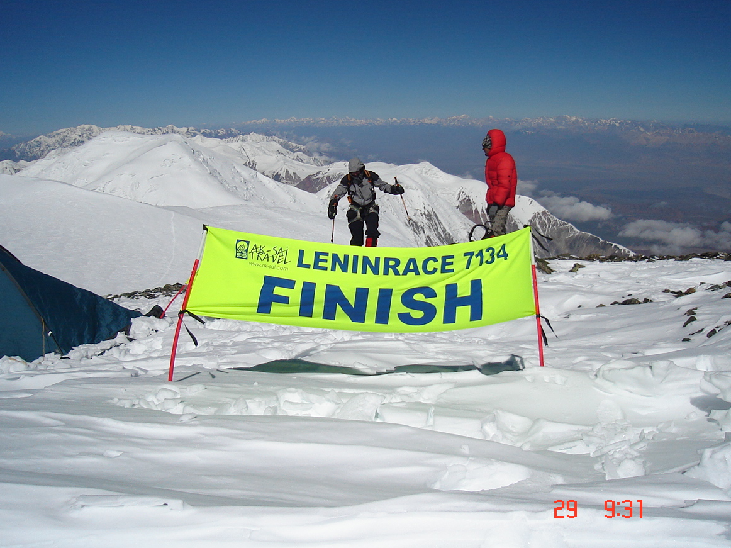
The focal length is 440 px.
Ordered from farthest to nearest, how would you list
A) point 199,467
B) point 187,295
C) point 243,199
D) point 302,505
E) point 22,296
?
point 243,199 → point 22,296 → point 187,295 → point 199,467 → point 302,505

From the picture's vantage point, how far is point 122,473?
260 cm

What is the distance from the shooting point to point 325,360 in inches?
247

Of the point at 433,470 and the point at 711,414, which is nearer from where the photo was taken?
the point at 433,470

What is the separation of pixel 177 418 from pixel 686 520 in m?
3.60

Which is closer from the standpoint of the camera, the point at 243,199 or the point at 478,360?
the point at 478,360

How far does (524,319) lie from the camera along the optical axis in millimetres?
8218

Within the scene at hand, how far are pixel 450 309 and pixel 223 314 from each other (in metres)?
2.77

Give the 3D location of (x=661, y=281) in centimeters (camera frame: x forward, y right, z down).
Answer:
(978, 662, 17)

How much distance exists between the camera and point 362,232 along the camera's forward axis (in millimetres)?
10767

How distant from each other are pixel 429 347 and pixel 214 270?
132 inches

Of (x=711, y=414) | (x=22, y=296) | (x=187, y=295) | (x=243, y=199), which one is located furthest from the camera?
(x=243, y=199)

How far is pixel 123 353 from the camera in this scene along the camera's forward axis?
7191mm

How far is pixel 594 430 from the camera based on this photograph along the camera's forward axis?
12.2 feet

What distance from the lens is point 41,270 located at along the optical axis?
18143mm

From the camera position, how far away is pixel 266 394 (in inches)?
185

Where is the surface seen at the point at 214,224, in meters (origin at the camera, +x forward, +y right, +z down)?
(27.33, -9.42, -3.06)

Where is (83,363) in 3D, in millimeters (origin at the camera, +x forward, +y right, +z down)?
(6505, -4143, 1319)

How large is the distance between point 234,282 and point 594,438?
4205 millimetres

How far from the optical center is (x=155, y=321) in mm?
8966

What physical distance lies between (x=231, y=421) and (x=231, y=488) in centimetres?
131

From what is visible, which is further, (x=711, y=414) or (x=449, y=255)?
(x=449, y=255)

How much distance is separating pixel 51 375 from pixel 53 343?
76.4 inches
